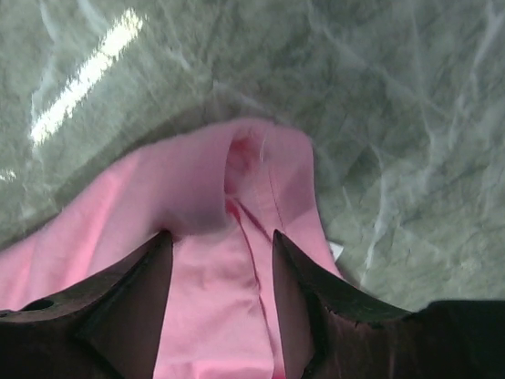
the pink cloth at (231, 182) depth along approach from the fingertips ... 0.020 metres.
